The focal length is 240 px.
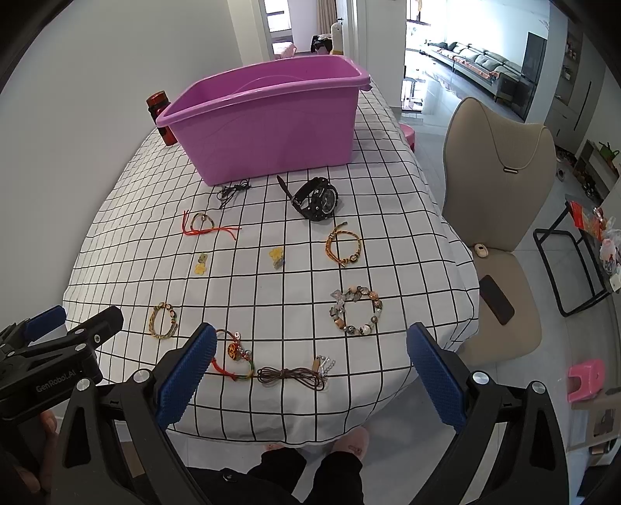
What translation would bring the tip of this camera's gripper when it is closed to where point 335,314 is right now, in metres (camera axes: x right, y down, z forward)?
(0.029, 0.025, 0.164)

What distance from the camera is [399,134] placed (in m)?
0.505

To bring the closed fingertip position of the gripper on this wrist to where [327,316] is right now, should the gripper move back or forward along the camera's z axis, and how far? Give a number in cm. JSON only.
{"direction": "forward", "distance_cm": 16.8}

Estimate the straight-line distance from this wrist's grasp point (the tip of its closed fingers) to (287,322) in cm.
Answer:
17.5

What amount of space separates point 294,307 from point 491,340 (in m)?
0.596

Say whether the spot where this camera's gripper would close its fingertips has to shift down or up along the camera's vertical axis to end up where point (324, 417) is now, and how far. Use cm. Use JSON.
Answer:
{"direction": "down", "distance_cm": 13.9}

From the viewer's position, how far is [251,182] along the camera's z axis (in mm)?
438

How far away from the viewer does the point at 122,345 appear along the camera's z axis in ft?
0.958

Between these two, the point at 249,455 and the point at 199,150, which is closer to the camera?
the point at 199,150

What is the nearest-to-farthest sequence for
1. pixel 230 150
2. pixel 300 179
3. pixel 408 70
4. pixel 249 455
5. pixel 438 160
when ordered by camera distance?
1. pixel 230 150
2. pixel 300 179
3. pixel 249 455
4. pixel 438 160
5. pixel 408 70

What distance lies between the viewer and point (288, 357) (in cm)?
27.5

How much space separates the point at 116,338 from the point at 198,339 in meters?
0.366

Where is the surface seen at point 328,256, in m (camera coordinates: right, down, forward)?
(0.025, -0.013, 0.338)

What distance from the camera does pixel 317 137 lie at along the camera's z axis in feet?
1.213

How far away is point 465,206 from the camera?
54.2cm

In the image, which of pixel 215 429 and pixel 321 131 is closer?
pixel 215 429

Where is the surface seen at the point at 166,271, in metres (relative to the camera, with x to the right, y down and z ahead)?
(-0.246, 0.011, 0.354)

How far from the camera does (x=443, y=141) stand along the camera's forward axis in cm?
172.5

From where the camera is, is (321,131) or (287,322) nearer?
(287,322)

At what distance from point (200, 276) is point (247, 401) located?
0.655ft

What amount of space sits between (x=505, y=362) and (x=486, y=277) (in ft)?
2.221

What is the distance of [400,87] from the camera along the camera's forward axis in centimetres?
172.1

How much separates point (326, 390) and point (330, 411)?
0.026 meters

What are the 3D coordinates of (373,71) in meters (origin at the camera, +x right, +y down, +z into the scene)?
(0.569, -1.774, 1.602)

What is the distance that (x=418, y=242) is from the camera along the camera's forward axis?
1.097 ft

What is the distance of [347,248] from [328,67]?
42.7 cm

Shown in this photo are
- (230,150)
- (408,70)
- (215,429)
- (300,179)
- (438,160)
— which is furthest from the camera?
(408,70)
